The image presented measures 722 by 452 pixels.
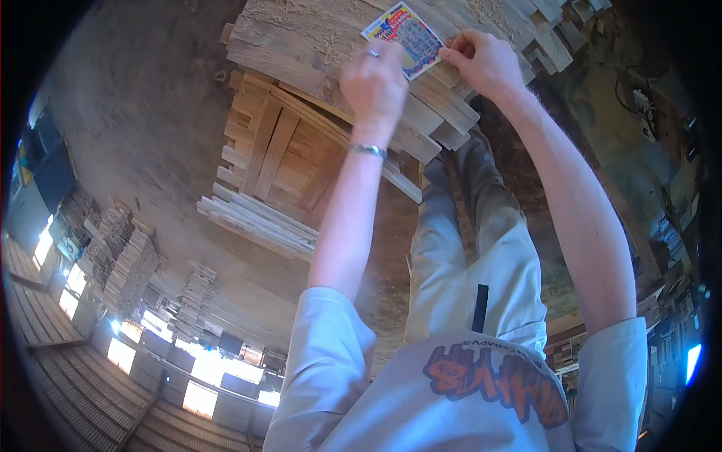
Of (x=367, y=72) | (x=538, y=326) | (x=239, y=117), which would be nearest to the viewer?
(x=367, y=72)

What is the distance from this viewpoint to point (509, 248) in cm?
42.5

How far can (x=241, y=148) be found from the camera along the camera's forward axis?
1.792 ft

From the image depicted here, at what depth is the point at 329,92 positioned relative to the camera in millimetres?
312

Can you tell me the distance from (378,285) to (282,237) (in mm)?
1356

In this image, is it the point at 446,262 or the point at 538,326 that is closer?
the point at 538,326

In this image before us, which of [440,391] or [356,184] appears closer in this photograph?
[440,391]

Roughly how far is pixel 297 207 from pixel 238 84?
1.338 feet

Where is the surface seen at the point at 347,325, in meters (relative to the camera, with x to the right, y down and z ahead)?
(-0.015, 0.101, 0.250)

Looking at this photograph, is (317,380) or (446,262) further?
(446,262)

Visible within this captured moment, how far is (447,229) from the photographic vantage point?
630mm

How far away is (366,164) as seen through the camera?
27.9 cm

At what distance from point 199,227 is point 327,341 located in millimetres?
2250

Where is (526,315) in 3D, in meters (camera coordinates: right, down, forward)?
(0.320, 0.151, 0.344)

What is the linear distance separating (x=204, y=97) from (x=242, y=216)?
0.840 metres

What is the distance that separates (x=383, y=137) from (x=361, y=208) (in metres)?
0.099

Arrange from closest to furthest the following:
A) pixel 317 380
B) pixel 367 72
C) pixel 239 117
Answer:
pixel 317 380 → pixel 367 72 → pixel 239 117

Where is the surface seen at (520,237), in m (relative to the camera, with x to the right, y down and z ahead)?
(0.360, 0.001, 0.433)

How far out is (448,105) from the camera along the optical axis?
0.979ft

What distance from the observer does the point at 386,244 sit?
1525 mm

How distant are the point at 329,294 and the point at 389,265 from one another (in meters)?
1.411

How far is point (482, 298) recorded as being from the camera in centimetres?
39.9

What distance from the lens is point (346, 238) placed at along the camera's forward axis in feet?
0.918
